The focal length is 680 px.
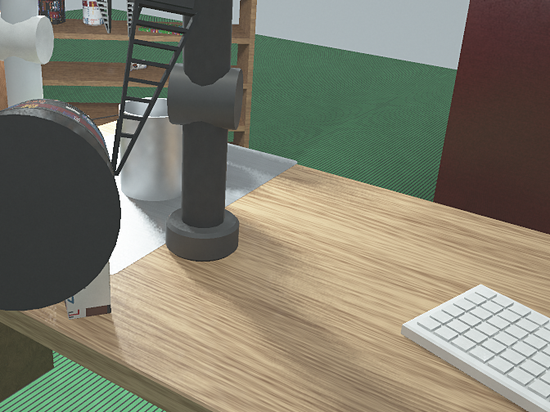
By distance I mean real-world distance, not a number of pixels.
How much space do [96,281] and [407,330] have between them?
0.295 m

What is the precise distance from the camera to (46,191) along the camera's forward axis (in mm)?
200

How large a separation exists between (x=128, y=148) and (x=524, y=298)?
54.6 cm

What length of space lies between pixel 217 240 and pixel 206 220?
0.085 feet

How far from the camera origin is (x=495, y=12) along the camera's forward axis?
7.350 ft

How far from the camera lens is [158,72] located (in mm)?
2411

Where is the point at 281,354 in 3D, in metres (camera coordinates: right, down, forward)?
(0.006, 0.133, 0.608)

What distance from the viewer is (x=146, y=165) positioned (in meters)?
0.867

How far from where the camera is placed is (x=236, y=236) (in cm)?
76.4

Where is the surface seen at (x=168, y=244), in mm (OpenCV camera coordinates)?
(-121, 44, 761)

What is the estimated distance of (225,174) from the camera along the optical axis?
2.440 feet

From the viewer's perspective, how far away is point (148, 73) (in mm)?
2380

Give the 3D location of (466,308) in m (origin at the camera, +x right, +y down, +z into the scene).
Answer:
(0.188, 0.101, 0.670)

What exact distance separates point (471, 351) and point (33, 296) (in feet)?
1.577

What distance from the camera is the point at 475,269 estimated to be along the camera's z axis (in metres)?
0.781

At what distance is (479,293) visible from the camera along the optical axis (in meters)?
0.698

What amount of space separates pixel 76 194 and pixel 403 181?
2.785 m

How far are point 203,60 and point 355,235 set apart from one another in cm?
30.1
